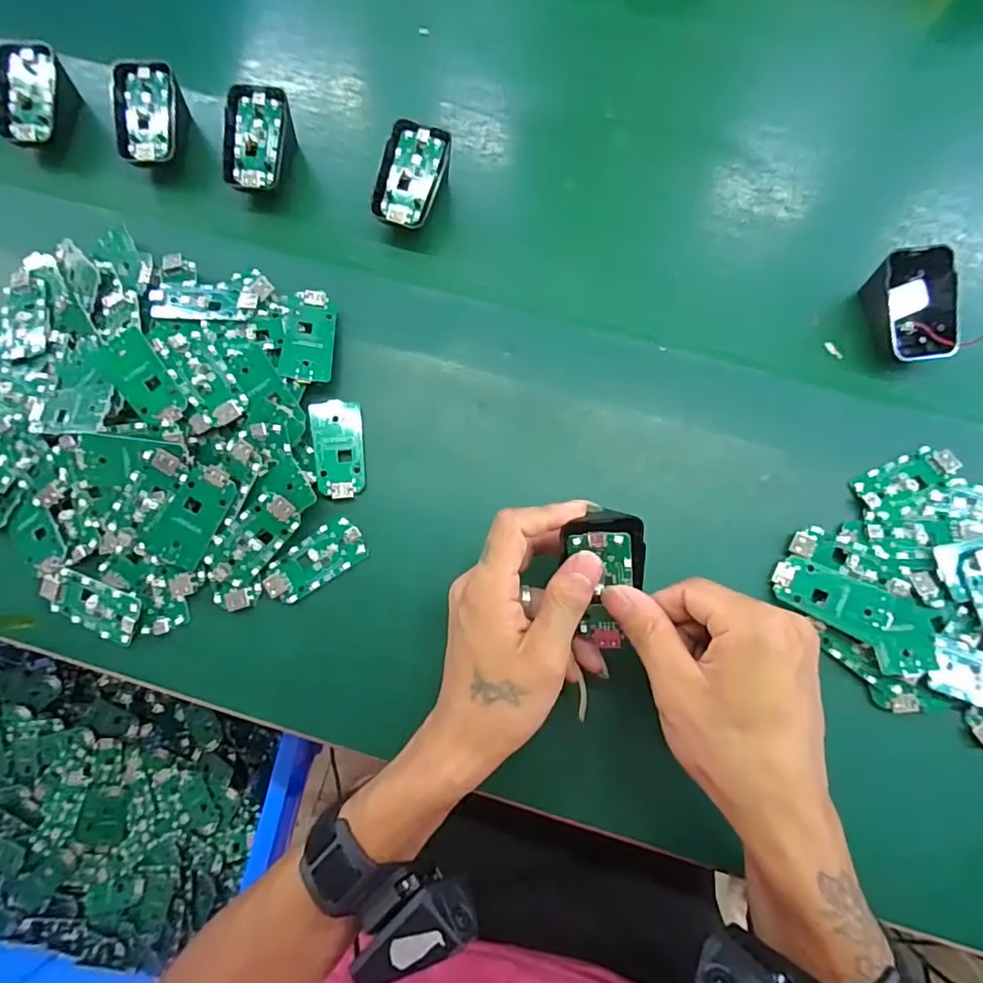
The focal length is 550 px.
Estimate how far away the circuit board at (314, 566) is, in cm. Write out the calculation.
Endpoints: (264, 594), (360, 530)
Actual span ≈ 7.1 cm
Span in pixels = sqrt((360 - 264)^2 + (594 - 530)^2) = 115 px
Depth = focal length * actual span / span in pixels = 550 * 7.1 / 115 = 34.0 cm
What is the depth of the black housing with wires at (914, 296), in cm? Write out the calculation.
Endpoints: (908, 248), (908, 363)
Actual span ≈ 7.5 cm
Span in pixels = 363 - 248 = 115 px
Depth = focal length * actual span / span in pixels = 550 * 7.5 / 115 = 35.9 cm
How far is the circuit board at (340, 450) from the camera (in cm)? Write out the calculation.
Endpoints: (333, 399), (343, 500)
Actual span ≈ 6.5 cm
Span in pixels = sqrt((343 - 333)^2 + (500 - 399)^2) = 101 px
Depth = focal length * actual span / span in pixels = 550 * 6.5 / 101 = 35.4 cm
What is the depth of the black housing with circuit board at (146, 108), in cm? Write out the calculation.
Endpoints: (151, 61), (151, 167)
Actual span ≈ 7.9 cm
Span in pixels = 167 - 61 = 106 px
Depth = focal length * actual span / span in pixels = 550 * 7.9 / 106 = 41.0 cm
